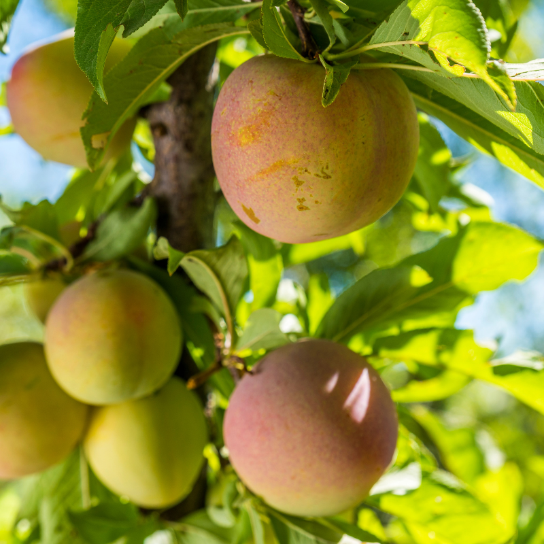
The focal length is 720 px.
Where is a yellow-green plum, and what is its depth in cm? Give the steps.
Pixel: (311, 149)
Edge pixels: (211, 143), (415, 153)
Apparent size = sqrt((415 - 211)^2 + (153 - 143)^2) = 204 px
Actual size: about 5.4 cm
Distance from the camera = focal length * actual size / apparent size = 720 * 5.4 / 204 = 19.1 cm
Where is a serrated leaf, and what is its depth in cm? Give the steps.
Pixel: (143, 78)
Edge pixels: (82, 137), (228, 24)
Apparent size = sqrt((228 - 82)^2 + (137 - 24)^2) = 185 px
Actual size: about 5.5 cm
Distance from the camera = focal length * actual size / apparent size = 720 * 5.5 / 185 = 21.4 cm
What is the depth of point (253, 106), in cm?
18.7
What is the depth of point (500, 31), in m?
0.251
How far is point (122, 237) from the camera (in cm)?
27.9
